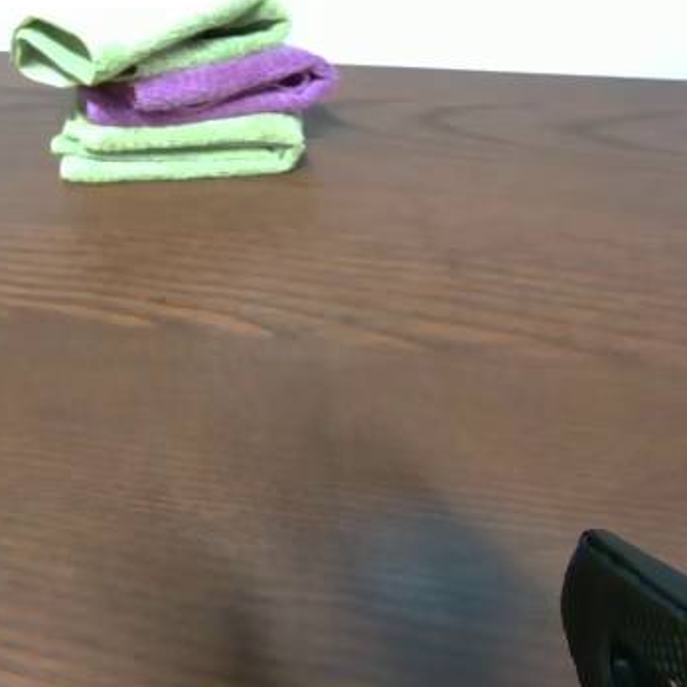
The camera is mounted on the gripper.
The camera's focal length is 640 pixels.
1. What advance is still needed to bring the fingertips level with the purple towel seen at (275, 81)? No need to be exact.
15 in in the pointing direction.
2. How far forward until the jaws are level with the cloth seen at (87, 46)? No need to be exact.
12 in or so.
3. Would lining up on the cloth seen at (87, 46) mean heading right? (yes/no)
no
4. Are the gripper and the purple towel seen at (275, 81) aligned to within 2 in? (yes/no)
yes
